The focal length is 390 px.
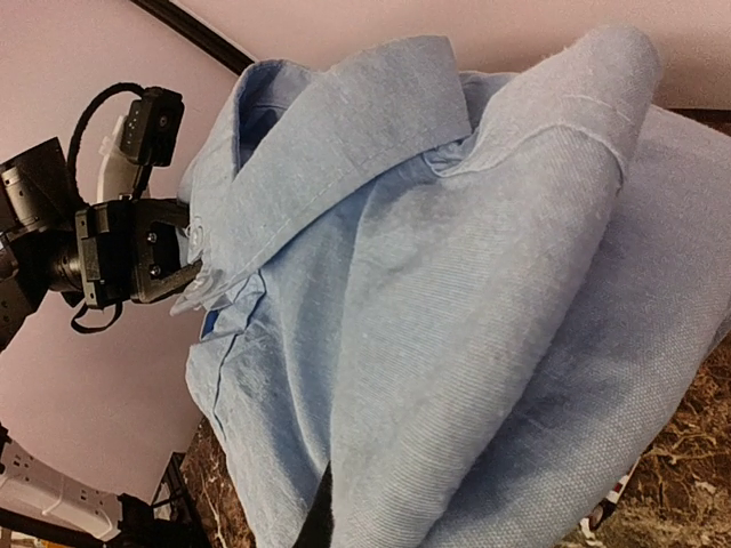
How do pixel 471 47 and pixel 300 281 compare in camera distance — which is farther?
pixel 471 47

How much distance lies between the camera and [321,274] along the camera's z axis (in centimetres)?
13.5

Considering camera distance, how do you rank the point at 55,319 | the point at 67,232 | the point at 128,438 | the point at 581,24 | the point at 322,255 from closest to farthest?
the point at 322,255, the point at 67,232, the point at 581,24, the point at 55,319, the point at 128,438

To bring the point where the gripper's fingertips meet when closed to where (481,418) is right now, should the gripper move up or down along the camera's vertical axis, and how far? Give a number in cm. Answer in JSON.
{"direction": "up", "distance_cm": 2.8}

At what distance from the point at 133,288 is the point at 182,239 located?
0.047 metres

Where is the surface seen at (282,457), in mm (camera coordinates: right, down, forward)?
(-25, 62, 121)

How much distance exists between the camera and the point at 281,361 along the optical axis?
145mm

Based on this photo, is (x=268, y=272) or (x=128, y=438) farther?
(x=128, y=438)

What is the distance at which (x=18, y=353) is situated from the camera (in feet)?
1.594

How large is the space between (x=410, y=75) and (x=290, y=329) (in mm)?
96

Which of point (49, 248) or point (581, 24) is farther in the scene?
point (581, 24)

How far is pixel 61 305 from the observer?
1.731 feet

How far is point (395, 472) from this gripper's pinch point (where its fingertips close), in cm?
3.6

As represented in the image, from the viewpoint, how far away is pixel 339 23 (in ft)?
1.448

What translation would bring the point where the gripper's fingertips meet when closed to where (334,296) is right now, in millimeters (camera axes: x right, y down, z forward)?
(-7, -45, 38)

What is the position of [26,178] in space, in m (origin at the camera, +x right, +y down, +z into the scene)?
(-0.231, -0.068, 0.202)

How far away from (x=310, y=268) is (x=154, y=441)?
2.339 feet

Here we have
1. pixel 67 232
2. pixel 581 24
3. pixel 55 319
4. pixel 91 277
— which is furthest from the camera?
pixel 55 319

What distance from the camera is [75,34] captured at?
0.458 meters

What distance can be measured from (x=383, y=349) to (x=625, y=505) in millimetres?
245

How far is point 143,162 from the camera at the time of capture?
22.6 cm

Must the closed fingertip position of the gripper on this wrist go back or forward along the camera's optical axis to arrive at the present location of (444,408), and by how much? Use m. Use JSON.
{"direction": "back", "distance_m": 0.031}

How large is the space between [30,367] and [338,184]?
2.281ft

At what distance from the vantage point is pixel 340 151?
0.123 meters

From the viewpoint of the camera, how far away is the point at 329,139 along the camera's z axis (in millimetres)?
125

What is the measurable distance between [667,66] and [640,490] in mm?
357

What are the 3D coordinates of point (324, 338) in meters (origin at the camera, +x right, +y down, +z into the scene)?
(-0.010, 0.021, 0.130)
